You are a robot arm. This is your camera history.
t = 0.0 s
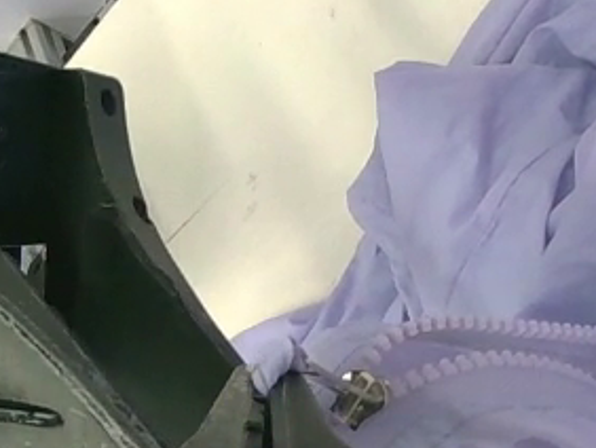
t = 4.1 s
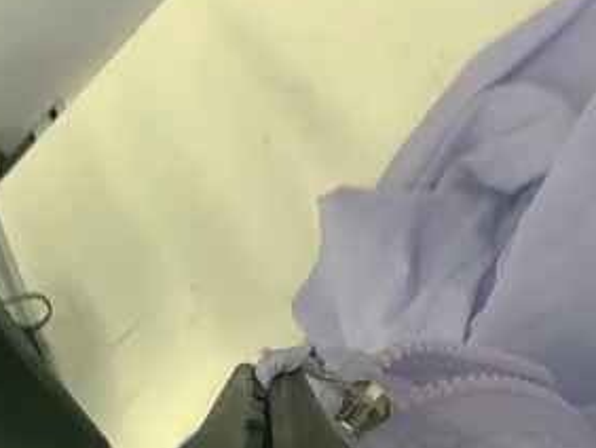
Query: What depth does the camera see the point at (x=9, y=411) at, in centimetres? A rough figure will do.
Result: 22 cm from the camera.
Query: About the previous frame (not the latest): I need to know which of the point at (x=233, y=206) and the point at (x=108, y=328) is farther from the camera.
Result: The point at (x=233, y=206), I'd say.
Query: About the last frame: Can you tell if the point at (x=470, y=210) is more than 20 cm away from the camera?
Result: yes
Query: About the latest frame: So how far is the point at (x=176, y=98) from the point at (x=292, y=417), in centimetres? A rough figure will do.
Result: They're about 50 cm apart.
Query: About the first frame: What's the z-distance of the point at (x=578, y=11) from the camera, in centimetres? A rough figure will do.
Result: Maybe 34 cm.
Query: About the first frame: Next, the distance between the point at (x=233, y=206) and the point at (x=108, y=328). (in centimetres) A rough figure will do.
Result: About 28 cm apart.
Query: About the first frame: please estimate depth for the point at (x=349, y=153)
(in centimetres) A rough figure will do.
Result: It's 45 cm away.
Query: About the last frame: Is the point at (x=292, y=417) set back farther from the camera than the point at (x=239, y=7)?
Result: no
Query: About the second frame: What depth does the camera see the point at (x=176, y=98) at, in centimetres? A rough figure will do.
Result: About 59 cm.
